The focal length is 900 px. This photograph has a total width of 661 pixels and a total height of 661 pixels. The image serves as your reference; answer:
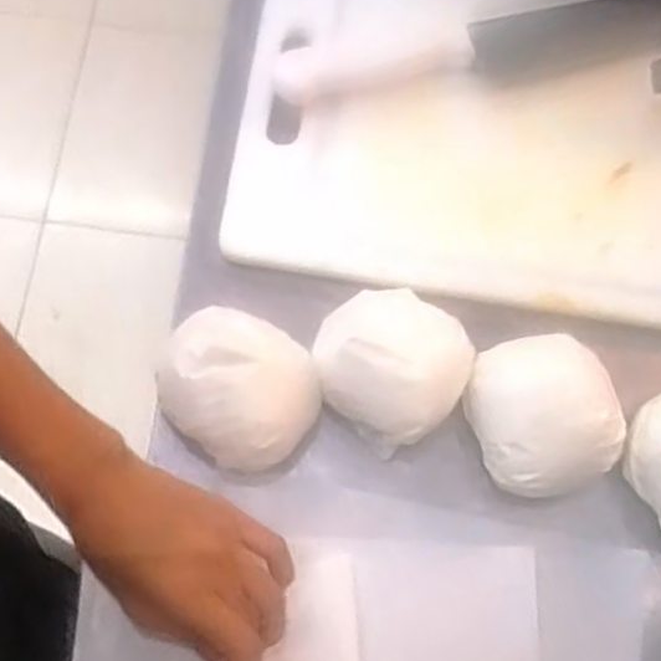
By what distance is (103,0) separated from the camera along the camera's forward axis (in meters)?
1.58

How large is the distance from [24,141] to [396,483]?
1.33 m

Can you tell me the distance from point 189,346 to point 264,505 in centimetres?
10.0

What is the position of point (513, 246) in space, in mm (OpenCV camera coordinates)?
(109, -50, 549)

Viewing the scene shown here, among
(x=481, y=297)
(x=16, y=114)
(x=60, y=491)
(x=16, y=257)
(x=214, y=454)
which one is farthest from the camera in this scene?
(x=16, y=114)

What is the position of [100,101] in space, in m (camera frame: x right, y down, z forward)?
(-0.382, -0.379, 1.492)

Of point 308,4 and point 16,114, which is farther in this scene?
point 16,114

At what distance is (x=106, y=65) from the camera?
1.53 m

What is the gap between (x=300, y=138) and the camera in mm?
560

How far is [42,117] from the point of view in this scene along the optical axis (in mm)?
1621

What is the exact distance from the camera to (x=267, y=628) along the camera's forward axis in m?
0.44

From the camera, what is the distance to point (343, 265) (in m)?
0.54

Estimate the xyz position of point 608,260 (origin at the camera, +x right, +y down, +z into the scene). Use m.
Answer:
(0.165, -0.042, 0.551)

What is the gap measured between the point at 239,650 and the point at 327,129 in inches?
12.29

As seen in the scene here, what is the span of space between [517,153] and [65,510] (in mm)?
342

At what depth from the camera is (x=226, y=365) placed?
0.46m

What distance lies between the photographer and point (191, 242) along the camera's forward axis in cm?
55.9

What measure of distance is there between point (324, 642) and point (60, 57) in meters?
1.40

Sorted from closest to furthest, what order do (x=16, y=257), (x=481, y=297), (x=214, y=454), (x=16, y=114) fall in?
(x=214, y=454) → (x=481, y=297) → (x=16, y=257) → (x=16, y=114)

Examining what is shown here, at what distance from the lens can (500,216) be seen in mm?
553

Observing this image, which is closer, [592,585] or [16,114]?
[592,585]

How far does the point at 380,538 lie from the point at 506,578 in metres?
0.07
